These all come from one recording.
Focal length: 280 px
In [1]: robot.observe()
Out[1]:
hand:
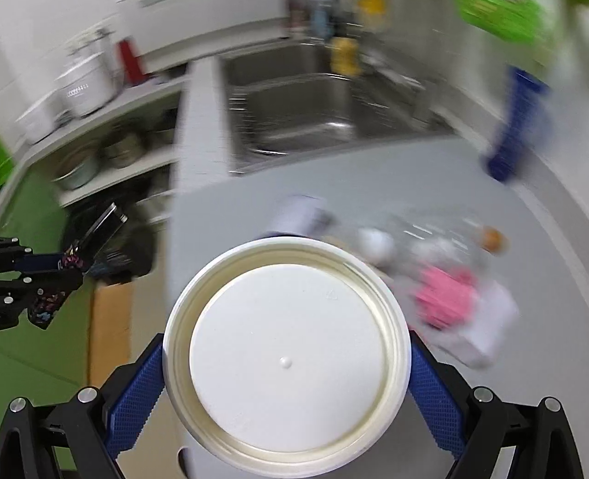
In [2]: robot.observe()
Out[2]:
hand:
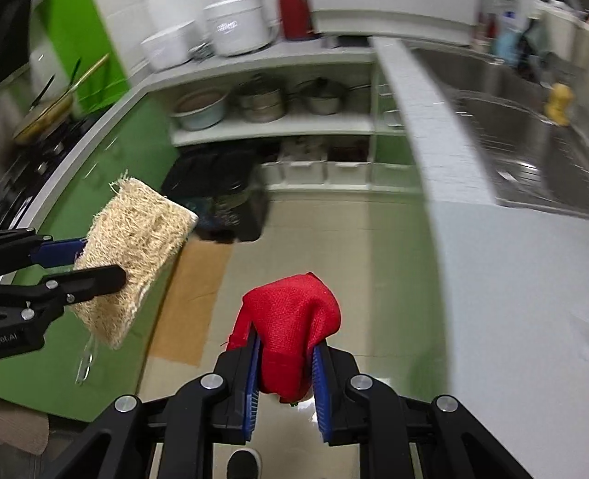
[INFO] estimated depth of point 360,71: 43.8 inches
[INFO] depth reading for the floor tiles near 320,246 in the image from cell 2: 50.4 inches
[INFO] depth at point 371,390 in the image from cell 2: 2.7 inches
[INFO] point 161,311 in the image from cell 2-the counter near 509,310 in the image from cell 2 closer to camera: the counter near 509,310 in the image from cell 2
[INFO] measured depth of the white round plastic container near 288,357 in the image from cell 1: 3.9 inches
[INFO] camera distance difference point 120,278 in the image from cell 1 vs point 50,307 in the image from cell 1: 44.2 inches
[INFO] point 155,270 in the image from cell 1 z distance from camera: 52.1 inches
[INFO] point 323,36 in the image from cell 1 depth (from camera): 32.5 inches
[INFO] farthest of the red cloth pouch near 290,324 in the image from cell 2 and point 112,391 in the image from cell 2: point 112,391 in the image from cell 2
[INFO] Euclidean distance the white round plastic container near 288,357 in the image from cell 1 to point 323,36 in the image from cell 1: 42.1 inches
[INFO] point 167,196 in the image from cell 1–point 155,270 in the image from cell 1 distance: 15.3 inches
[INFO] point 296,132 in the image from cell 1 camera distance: 27.1 inches
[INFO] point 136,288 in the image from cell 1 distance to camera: 50.0 inches
